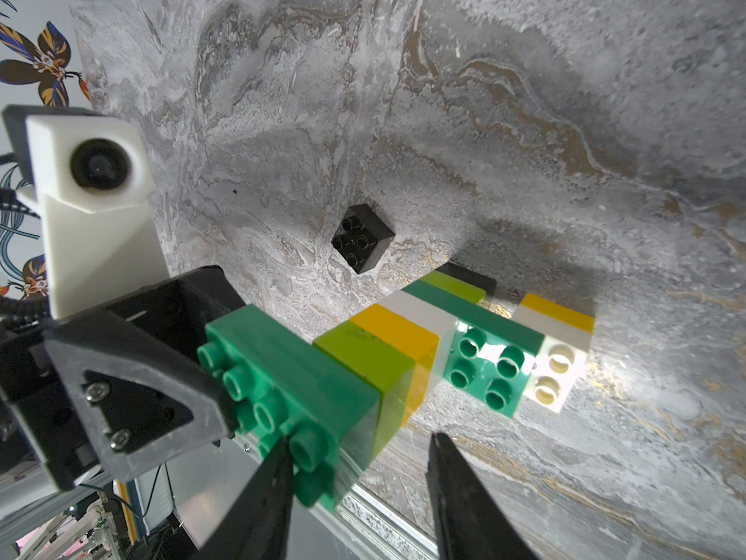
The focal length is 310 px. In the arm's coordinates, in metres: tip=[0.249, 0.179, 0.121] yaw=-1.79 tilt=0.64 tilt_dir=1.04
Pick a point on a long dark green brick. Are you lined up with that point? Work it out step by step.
Long dark green brick: at (290, 379)
Spot straight below the gripper: (368, 451)
Error right in the picture ≈ -0.021 m
Error up in the picture ≈ 0.021 m
Picture right, in the arm's axes = (cos(yaw), sin(yaw)) = (cos(-1.79), sin(-1.79)) = (-0.217, -0.976)
Picture up, in the arm's axes = (-sin(yaw), cos(yaw)) = (0.976, -0.217)
Move = error right × picture right + error up × picture up = -0.021 × (-0.217, -0.976) + 0.021 × (0.976, -0.217) = (0.025, 0.016) m
Target = tip + move = (0.249, 0.179) + (0.025, 0.016) = (0.274, 0.195) m
Distance to move = √(0.025² + 0.016²) = 0.030 m
Lined up (within 0.02 m)? 0.030 ≥ 0.02, so no
